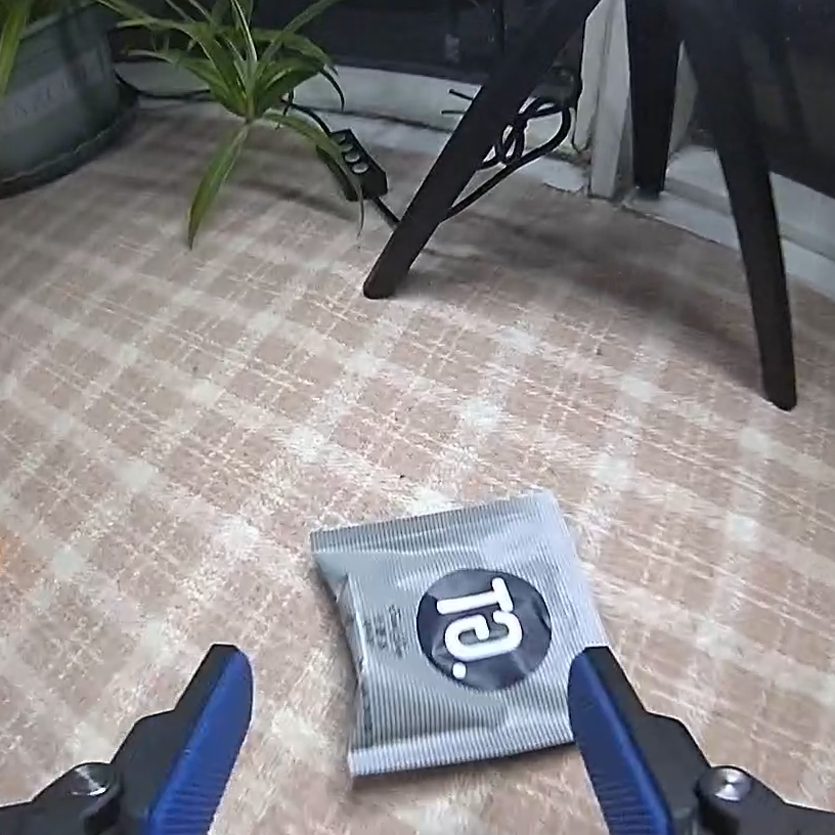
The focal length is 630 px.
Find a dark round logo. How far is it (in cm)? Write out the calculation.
Pixel: (481, 624)
Edges: (416, 630), (551, 630)
Size in the image = 551 - 416 = 135 px
Actual size: about 3.7 cm
Depth = focal length * actual size / size in the image = 630 * 3.7 / 135 = 17.3 cm
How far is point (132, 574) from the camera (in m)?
0.19
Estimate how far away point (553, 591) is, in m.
0.17
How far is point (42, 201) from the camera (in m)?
0.34
